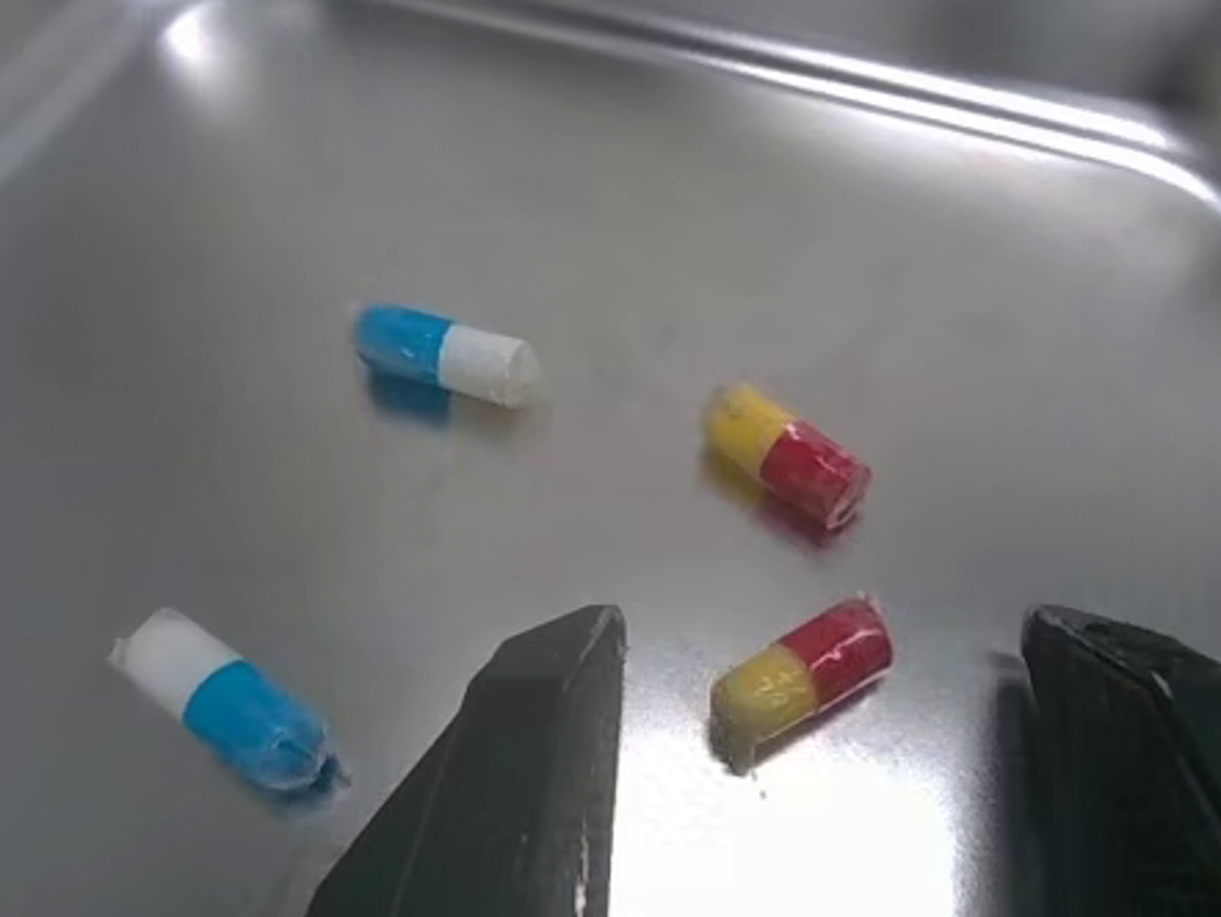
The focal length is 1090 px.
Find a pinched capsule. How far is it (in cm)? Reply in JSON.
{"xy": [761, 437], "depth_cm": 11.5}
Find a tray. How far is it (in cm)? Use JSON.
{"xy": [1114, 274], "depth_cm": 14.1}
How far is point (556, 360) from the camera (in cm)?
12.7
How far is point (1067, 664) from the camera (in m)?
0.106
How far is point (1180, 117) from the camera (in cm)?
14.7
